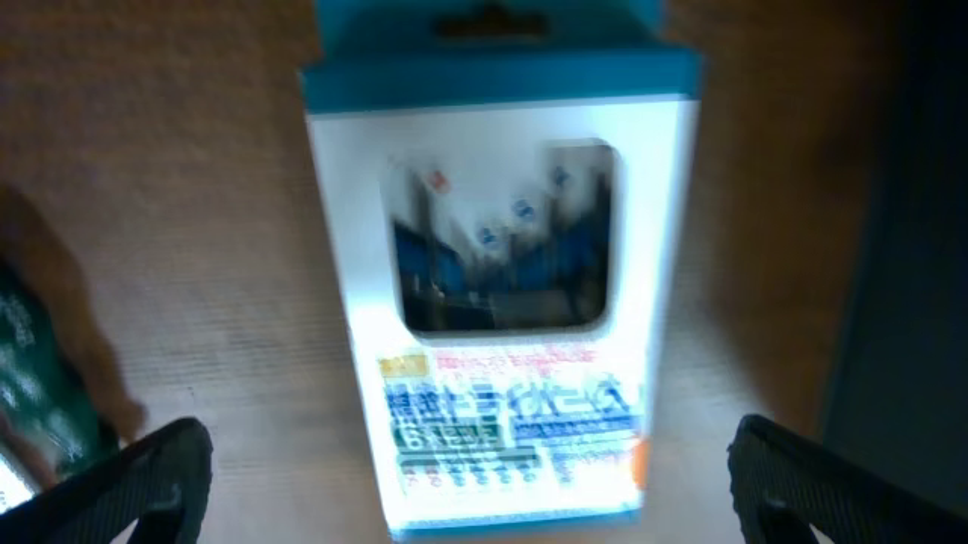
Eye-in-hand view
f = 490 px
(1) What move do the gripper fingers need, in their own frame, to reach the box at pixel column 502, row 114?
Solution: 0.004 metres right / 0.058 metres up / 0.029 metres forward
